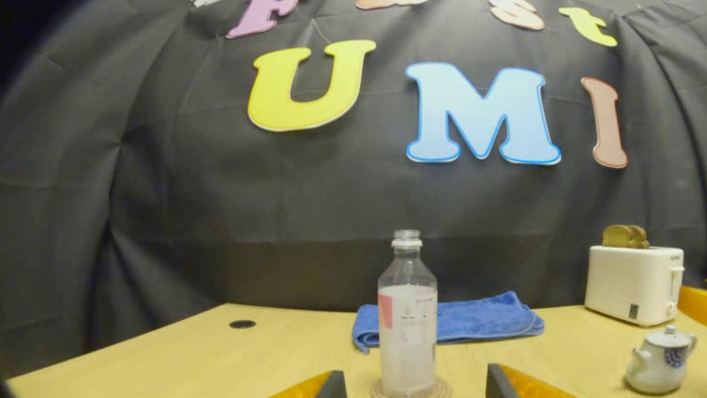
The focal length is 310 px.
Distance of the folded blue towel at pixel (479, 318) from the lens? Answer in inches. 18.8
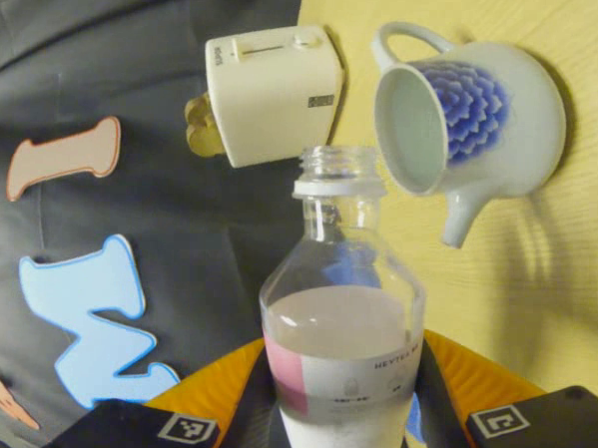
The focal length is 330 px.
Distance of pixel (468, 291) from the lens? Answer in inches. 8.2
